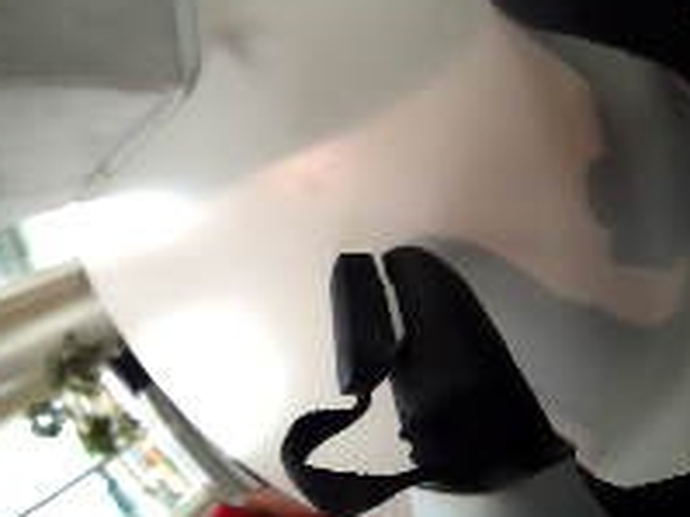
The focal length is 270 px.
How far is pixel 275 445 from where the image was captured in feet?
0.393

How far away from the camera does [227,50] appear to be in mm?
51

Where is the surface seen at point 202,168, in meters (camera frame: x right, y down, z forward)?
(-0.042, -0.027, 0.069)

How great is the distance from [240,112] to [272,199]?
0.081 ft

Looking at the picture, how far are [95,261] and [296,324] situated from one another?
157 mm

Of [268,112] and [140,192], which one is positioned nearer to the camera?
[268,112]

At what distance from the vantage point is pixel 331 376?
0.082 meters

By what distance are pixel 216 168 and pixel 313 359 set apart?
65mm

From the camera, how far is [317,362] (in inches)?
3.23

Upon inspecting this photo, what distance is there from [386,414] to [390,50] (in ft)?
0.317

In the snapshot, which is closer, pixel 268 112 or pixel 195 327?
pixel 268 112

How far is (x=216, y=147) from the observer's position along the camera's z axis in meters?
0.065

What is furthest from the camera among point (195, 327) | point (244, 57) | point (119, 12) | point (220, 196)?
point (195, 327)

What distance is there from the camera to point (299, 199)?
0.064 meters

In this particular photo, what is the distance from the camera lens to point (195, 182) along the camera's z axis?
7.3 centimetres

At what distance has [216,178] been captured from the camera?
0.228ft

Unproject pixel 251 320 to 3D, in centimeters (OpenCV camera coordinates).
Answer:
(-3.1, 2.2, 8.7)

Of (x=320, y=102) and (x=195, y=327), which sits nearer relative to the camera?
(x=320, y=102)

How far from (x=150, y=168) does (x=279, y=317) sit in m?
0.070

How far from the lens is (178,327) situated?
110 mm

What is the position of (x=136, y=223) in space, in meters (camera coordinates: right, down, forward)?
(-0.089, -0.012, 0.093)

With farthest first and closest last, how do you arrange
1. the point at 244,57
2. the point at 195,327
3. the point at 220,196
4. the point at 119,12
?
the point at 195,327
the point at 220,196
the point at 244,57
the point at 119,12

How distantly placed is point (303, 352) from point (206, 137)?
72 millimetres
